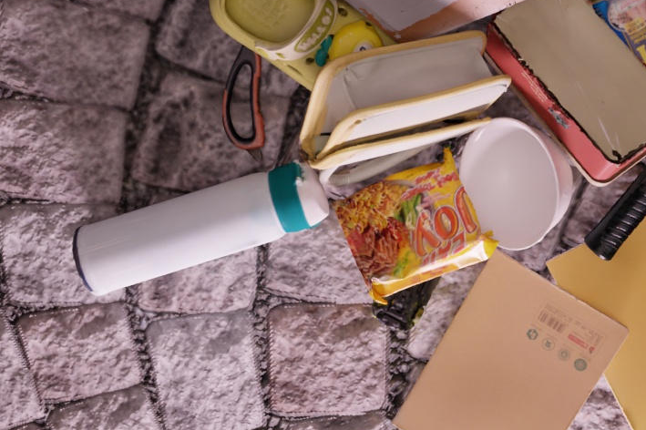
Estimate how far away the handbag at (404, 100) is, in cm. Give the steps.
Opposite edges: (310, 165), (506, 76)
Actual size across the line of sight ≈ 18.6 cm
Apparent size = √((506 − 310)² + (165 − 76)²) = 215 px
Focal length ≈ 840 px
Depth = focal length × actual size ÷ apparent size = 840 × 18.6 ÷ 215 = 72.7 cm
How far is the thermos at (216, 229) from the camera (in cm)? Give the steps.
Opposite edges: (77, 265), (323, 187)
Actual size across the line of sight ≈ 23.7 cm
Apparent size = √((323 − 77)² + (265 − 187)²) = 258 px
Depth = focal length × actual size ÷ apparent size = 840 × 23.7 ÷ 258 = 77.2 cm
